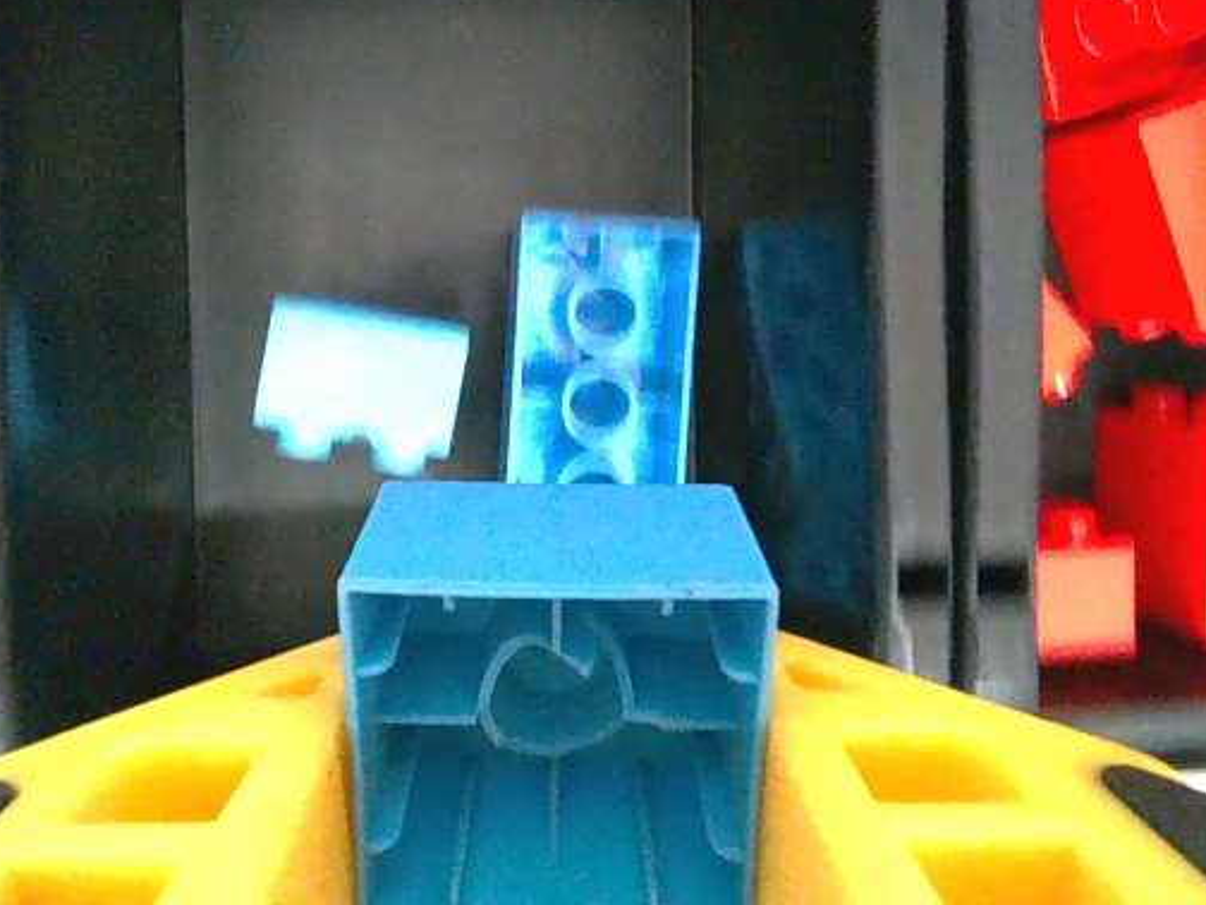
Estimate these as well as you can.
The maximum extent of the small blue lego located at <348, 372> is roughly 1.2 inches.
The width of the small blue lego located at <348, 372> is 0.8 inches.
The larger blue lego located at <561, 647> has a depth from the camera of 3.1 inches.
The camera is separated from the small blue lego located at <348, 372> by 5.9 inches.
